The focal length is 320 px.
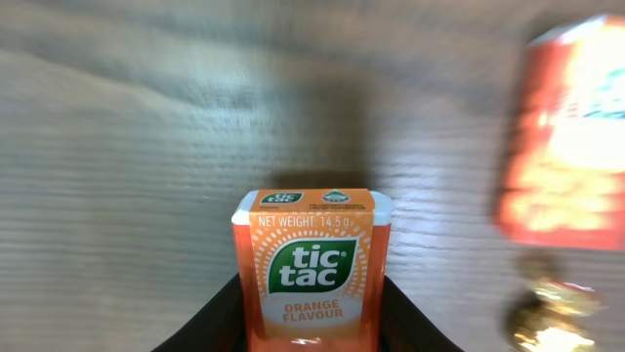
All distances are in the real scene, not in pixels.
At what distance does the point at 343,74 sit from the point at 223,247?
0.071 metres

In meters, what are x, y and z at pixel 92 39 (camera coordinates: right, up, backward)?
(-0.065, 0.042, -0.095)

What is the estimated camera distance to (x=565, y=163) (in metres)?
0.093

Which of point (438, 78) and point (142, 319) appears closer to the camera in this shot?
point (438, 78)

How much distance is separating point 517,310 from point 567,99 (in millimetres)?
79

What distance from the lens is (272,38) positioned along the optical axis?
9.5 centimetres

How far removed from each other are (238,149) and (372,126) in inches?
1.73

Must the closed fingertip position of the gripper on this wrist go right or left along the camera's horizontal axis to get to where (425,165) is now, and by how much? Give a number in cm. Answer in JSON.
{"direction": "right", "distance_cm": 3.9}

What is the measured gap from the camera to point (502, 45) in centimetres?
9.5

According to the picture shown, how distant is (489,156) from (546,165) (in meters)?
0.015

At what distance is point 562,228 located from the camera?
0.323ft

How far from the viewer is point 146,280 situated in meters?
0.116

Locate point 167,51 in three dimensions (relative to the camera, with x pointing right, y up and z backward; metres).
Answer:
(-0.042, 0.038, -0.096)

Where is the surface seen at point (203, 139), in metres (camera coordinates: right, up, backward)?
(-0.033, 0.012, -0.103)

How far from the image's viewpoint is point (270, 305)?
8.0cm

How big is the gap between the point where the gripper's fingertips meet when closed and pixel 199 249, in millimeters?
43

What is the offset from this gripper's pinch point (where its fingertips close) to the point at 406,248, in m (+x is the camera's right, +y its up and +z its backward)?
(0.036, 0.010, -0.016)

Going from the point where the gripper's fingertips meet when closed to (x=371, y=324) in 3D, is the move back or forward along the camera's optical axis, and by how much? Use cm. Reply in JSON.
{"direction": "back", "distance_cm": 1.9}

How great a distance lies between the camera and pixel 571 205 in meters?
0.097

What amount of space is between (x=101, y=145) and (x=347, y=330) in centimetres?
9.5

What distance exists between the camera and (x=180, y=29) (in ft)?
0.309

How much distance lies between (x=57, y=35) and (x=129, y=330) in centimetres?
10.6

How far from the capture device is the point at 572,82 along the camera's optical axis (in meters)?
0.086
